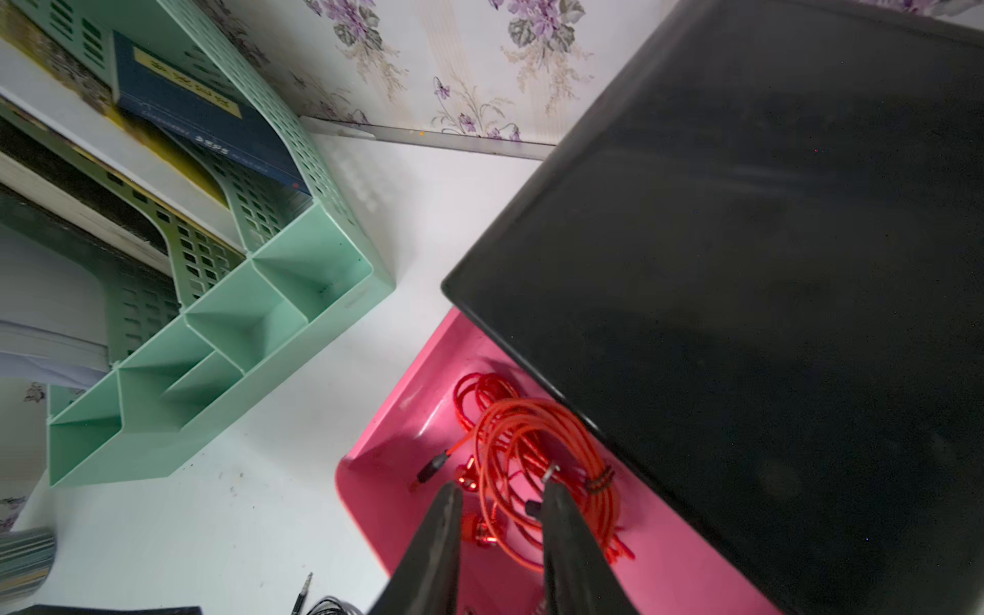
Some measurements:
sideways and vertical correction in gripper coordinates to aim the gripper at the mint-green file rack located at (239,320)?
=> Left: 0.27 m and down: 0.09 m.
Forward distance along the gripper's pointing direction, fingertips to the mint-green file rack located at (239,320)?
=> 0.25 m.
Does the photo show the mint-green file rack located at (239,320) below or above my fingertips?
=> Above.
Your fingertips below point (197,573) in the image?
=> No.
